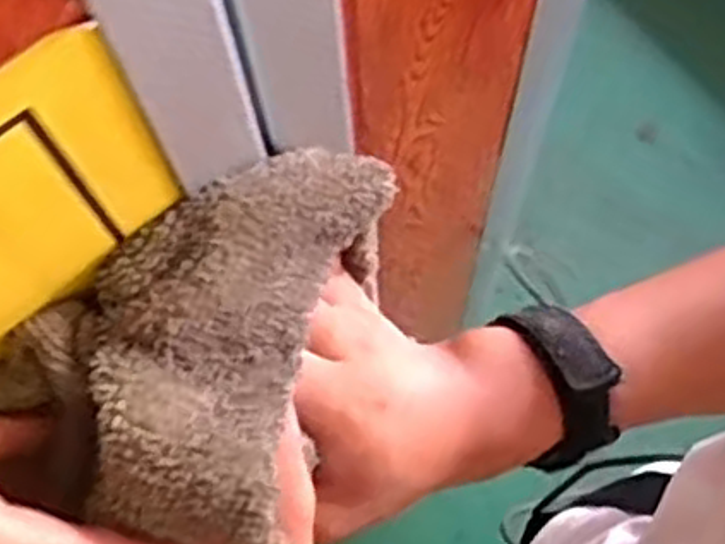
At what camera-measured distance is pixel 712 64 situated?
1536 mm

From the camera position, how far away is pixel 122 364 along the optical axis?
0.882 feet

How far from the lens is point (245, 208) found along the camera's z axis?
0.912 feet

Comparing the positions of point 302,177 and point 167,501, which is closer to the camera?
point 167,501

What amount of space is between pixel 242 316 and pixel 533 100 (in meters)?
1.321

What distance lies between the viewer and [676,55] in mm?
1532

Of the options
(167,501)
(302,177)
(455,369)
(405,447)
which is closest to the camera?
(167,501)

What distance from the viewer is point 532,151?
154.9 centimetres

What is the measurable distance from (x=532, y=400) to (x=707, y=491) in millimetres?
131

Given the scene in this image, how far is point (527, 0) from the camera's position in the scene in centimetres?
34.2

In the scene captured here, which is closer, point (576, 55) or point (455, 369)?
point (455, 369)

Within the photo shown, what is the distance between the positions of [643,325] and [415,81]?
151 mm

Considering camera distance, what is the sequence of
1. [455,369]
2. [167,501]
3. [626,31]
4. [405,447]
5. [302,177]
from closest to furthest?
[167,501], [302,177], [405,447], [455,369], [626,31]

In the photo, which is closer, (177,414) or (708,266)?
(177,414)

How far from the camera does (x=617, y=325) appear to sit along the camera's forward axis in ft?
1.366

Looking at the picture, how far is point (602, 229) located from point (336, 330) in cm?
127.5

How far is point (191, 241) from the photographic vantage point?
0.272 metres

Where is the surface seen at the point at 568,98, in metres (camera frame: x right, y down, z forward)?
(0.303, -0.255, 1.543)

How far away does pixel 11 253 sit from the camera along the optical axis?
240 mm

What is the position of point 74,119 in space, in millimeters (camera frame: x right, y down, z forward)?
(-57, -30, 215)

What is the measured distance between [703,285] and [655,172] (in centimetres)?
119.5

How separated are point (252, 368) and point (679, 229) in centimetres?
138.0

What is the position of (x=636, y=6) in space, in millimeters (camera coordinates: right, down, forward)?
(400, -387, 1517)
